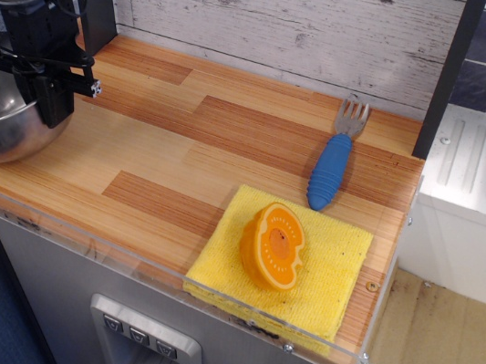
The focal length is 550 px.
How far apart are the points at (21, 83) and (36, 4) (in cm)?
7.3
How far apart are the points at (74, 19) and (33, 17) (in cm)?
4.3
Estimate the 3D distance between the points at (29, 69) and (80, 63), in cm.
5.6
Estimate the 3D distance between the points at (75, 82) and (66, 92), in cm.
3.9
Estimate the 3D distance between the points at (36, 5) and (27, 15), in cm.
1.0
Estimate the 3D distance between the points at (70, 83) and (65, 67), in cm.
1.7
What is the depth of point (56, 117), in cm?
43.3
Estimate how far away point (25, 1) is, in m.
0.370
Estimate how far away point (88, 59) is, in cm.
39.4
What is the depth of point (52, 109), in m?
0.425
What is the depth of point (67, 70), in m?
0.422
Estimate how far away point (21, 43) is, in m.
0.400
